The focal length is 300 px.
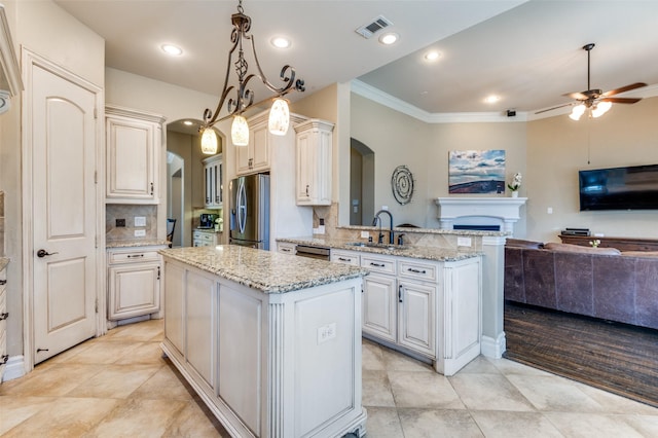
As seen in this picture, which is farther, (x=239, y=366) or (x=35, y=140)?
(x=35, y=140)

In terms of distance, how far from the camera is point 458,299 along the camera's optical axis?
2.35 meters

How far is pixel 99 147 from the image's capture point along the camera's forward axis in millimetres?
2955

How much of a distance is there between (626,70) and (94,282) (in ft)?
24.8

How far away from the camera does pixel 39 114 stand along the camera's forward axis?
2.42m

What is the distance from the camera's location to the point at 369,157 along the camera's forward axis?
5.57 meters

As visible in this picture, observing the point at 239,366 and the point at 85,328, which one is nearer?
the point at 239,366

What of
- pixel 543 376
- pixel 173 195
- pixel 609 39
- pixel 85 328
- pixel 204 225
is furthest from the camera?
pixel 173 195

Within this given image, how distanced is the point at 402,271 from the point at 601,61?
4.52 m

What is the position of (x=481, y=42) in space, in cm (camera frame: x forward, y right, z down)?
(372, 188, -217)

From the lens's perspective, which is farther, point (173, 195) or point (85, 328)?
point (173, 195)

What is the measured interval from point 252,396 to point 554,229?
707 centimetres

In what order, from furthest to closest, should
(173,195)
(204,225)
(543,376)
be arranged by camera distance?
1. (173,195)
2. (204,225)
3. (543,376)

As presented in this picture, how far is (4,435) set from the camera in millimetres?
1671

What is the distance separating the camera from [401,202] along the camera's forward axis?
6086mm

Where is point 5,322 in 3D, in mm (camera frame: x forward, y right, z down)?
(2195, -2345, 749)

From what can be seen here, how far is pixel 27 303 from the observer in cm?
233

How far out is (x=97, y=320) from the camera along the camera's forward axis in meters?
2.99

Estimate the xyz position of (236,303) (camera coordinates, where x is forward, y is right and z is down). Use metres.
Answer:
(1.56, -0.47, 0.44)

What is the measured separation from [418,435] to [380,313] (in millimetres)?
1080

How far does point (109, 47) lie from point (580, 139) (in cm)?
790

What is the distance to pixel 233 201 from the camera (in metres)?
4.22

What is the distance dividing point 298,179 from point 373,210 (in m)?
1.93
